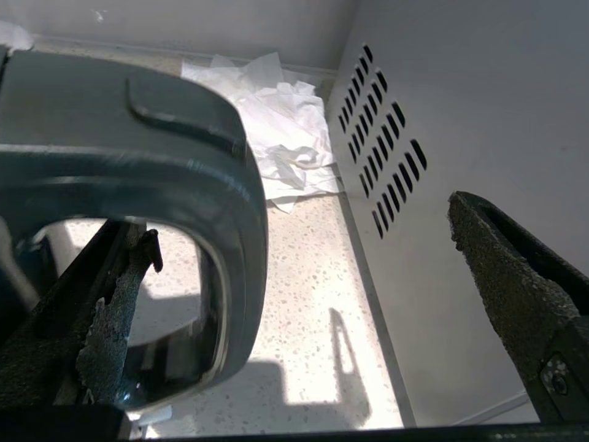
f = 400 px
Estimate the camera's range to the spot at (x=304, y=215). 0.361 m
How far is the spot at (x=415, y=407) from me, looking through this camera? 0.243 m
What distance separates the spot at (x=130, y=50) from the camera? 0.417 m
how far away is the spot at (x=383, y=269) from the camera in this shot 0.286 m
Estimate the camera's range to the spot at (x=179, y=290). 0.288 m
